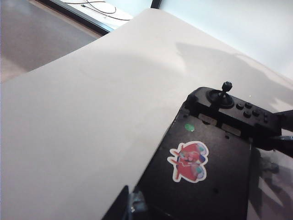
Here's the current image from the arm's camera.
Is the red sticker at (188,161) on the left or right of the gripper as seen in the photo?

right

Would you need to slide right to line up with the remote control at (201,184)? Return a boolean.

true

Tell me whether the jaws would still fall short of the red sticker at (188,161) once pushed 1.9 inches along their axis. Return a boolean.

true

